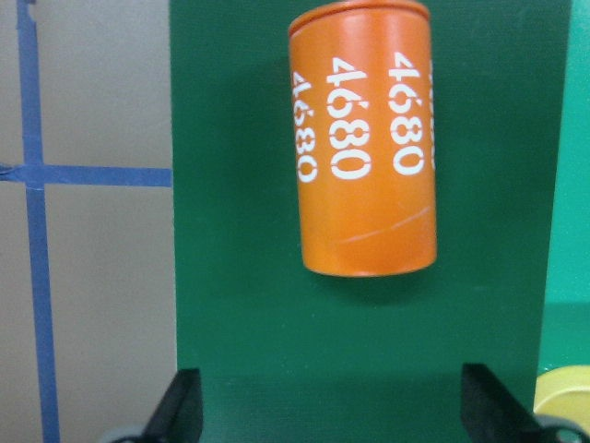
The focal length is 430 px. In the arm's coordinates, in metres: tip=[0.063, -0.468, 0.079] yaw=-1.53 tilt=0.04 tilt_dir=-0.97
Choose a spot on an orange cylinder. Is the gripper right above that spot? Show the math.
Orange cylinder: at (361, 65)
Going straight down, the gripper lands at: (324, 360)
Offset right in the image ≈ 0.008 m
Offset up in the image ≈ 0.106 m
Image right, in the arm's axes = (cos(yaw), sin(yaw)) = (cos(-1.53), sin(-1.53)) = (0.041, -0.999)
Image up, in the arm's axes = (-sin(yaw), cos(yaw)) = (0.999, 0.041)
Move = offset right × image right + offset up × image up = 0.008 × (0.041, -0.999) + 0.106 × (0.999, 0.041) = (0.106, -0.004) m
Goal = tip + move = (0.063, -0.468) + (0.106, -0.004) = (0.169, -0.472) m
Length of the move = √(0.106² + (-0.004)²) = 0.106 m
Lined up (within 0.02 m)? 0.106 ≥ 0.02, so no
